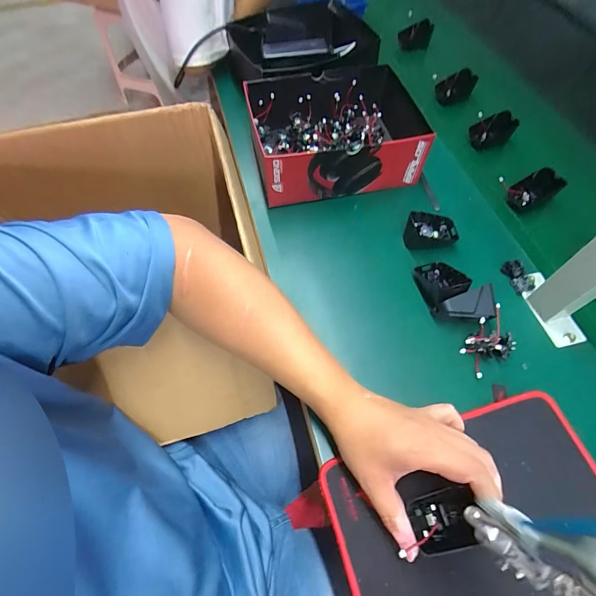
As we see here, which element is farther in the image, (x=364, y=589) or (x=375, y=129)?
(x=375, y=129)

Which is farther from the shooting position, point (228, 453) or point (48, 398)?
point (228, 453)

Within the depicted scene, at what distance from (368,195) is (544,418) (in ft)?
1.197

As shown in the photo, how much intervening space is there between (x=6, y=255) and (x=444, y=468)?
35.8 cm

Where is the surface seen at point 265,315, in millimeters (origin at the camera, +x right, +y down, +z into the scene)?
(-31, 17, 327)

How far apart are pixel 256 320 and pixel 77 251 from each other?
0.154 metres

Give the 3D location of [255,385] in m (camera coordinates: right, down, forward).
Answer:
(-0.056, 0.114, 0.453)

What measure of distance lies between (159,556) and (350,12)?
2.892 ft

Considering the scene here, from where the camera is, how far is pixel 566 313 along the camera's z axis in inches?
16.05

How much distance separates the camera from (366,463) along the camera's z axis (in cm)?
31.0

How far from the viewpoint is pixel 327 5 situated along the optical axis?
63.3 centimetres

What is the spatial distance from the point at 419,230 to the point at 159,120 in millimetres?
431

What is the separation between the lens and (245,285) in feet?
1.068

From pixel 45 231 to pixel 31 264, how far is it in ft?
0.113

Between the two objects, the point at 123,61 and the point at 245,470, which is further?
the point at 123,61

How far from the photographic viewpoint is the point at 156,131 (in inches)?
22.28

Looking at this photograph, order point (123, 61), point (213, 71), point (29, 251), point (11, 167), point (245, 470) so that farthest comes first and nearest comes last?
point (123, 61)
point (213, 71)
point (11, 167)
point (245, 470)
point (29, 251)

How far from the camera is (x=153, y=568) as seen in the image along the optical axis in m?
0.297

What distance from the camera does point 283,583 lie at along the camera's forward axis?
16.45 inches

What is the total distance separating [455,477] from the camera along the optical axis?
0.283 m

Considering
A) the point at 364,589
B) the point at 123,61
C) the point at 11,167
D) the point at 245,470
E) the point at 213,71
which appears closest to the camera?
the point at 364,589

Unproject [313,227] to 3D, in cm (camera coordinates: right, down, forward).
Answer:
(2.4, -10.7, 52.7)

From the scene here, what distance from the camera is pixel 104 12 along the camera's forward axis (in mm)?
1232
